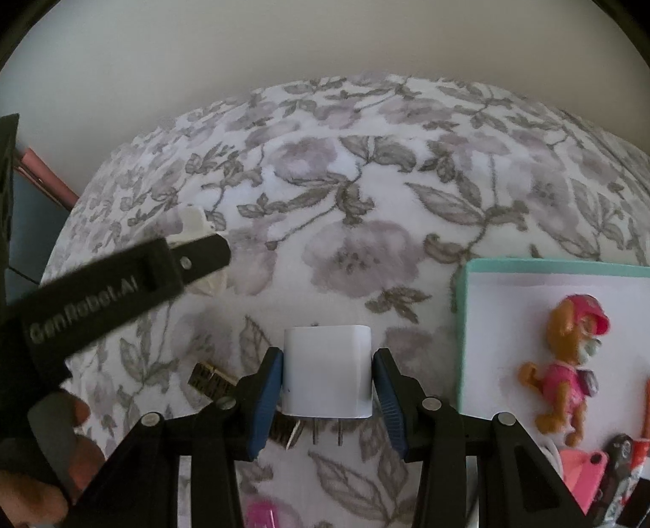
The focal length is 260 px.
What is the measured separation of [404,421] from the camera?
6.4 cm

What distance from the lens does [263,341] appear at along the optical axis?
159 millimetres

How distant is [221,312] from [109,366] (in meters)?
0.161

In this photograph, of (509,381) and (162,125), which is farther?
(162,125)

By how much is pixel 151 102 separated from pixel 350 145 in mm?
530

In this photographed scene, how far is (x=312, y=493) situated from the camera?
108mm

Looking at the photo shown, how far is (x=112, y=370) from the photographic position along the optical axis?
0.180m

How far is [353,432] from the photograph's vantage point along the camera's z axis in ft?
0.398

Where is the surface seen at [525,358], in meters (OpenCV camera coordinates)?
(0.115, 0.051, 0.109)

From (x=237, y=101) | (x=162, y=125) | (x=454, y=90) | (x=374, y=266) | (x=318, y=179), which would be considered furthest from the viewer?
(x=162, y=125)

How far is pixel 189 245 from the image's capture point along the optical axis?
0.107 m

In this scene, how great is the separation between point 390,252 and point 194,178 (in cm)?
23.9

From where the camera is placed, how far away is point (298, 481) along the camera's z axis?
0.113m

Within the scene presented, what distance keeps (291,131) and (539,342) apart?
0.946 feet

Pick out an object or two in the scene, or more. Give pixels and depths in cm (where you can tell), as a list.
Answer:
- white wall charger plug (327,370): 10.1 cm
- pink dog figurine (571,364)
- gold barrette (210,379): 14.0 cm
- teal-rimmed white box (463,326): 11.0 cm

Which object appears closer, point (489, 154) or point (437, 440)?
point (437, 440)

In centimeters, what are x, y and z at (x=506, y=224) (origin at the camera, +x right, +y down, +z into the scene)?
(12.7, -3.0, 15.0)

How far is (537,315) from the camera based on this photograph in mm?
117
